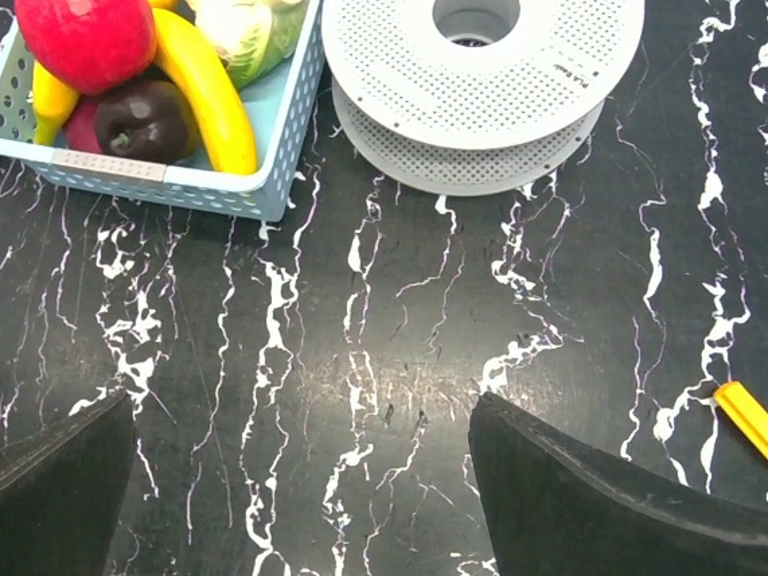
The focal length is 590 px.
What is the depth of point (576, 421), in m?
0.369
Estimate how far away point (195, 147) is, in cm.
39.9
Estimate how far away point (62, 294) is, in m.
0.443
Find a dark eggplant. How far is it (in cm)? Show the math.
Position in the image: (141, 119)
Edges: (96, 113), (197, 125)
Apparent span = √((197 − 96)² + (125 − 113)²) = 102 px
Actual span ≈ 6.3 cm
Distance from the camera = focal length × actual span / apparent span = 590 × 6.3 / 102 = 36.4 cm
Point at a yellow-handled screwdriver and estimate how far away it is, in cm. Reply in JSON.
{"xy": [765, 432], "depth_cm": 33.7}
